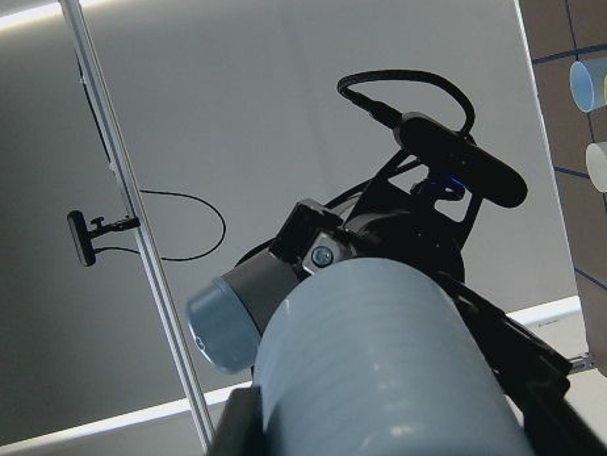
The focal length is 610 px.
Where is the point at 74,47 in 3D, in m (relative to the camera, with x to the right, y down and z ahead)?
(-0.491, -0.387, 1.332)

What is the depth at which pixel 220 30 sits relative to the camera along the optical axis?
7.778 ft

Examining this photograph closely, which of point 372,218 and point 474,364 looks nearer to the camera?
point 474,364

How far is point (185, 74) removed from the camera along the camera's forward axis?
95.23 inches

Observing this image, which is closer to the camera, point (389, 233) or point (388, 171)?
point (389, 233)

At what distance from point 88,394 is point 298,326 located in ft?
9.19

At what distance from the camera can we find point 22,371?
8.978ft

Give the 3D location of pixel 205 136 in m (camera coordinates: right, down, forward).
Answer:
(-0.390, -0.369, 2.465)

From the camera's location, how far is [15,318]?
8.812ft

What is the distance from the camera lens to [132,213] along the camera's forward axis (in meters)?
1.37

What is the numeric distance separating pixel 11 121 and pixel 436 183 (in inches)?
98.98

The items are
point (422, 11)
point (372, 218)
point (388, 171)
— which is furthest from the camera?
point (422, 11)

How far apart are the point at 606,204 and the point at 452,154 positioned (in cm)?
89.2

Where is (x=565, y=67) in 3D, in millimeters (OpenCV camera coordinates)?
(492, -301, 1103)

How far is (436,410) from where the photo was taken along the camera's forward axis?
5.00 inches

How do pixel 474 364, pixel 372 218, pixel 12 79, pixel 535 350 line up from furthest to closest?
pixel 12 79
pixel 372 218
pixel 535 350
pixel 474 364

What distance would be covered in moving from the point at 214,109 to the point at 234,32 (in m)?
0.31

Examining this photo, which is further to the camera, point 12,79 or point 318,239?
point 12,79

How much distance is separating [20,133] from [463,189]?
2.51m

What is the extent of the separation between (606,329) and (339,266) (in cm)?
124.9

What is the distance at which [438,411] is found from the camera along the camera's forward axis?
0.416 feet

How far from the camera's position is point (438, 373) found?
138mm

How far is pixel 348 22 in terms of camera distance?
232.5cm
